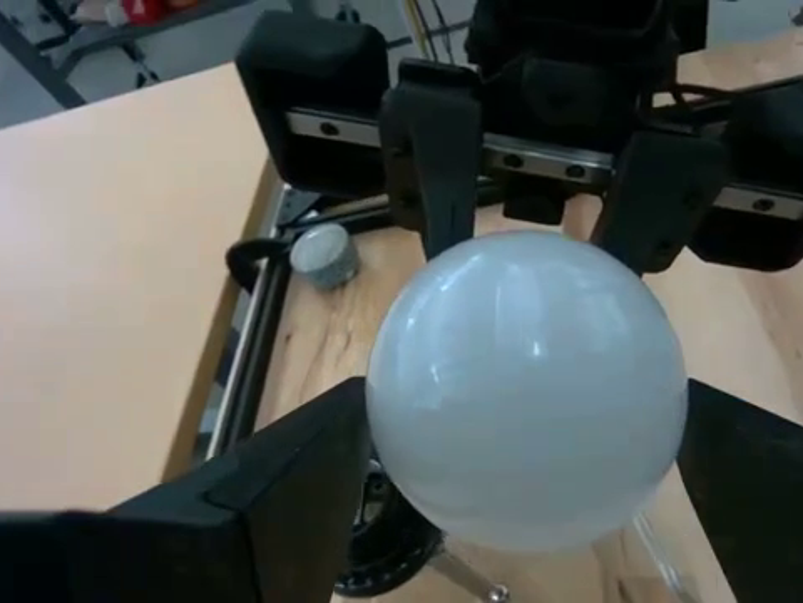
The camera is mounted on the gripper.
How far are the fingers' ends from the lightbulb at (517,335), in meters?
0.025 meters
